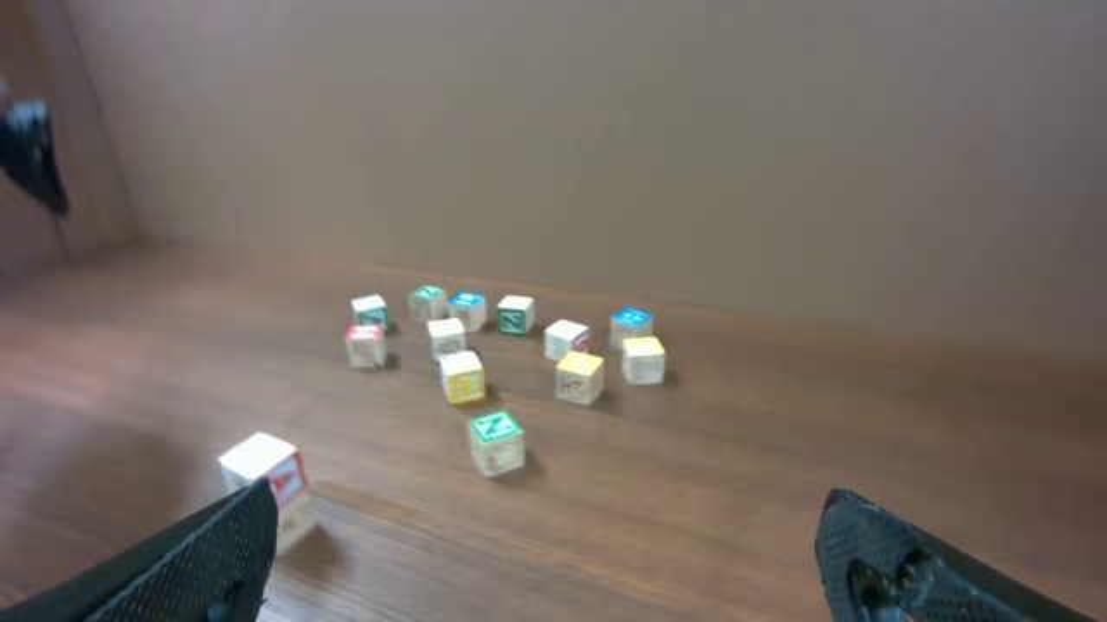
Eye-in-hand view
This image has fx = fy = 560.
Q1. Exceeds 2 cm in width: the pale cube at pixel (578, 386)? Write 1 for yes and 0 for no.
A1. 1

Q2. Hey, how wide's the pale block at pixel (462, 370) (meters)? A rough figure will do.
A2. 0.03 m

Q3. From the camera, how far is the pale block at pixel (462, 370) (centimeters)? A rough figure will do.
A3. 45 cm

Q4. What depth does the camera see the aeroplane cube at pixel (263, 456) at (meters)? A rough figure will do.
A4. 0.31 m

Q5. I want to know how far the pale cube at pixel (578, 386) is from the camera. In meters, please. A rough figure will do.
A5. 0.45 m

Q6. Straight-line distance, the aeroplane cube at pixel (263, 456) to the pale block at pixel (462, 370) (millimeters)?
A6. 171 mm

